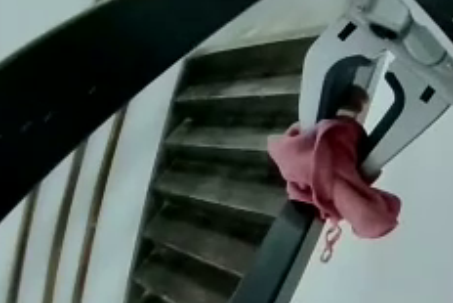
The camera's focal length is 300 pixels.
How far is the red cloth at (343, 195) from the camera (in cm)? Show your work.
True span ≈ 8.8 cm
Edges: (309, 129), (364, 237)
Span in the image = √((364 − 309)² + (237 − 129)²) = 121 px
Depth = focal length × true span ÷ span in the image = 300 × 8.8 ÷ 121 = 21.8 cm
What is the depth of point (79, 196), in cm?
150.8
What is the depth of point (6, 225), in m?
1.22
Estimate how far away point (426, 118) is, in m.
0.18
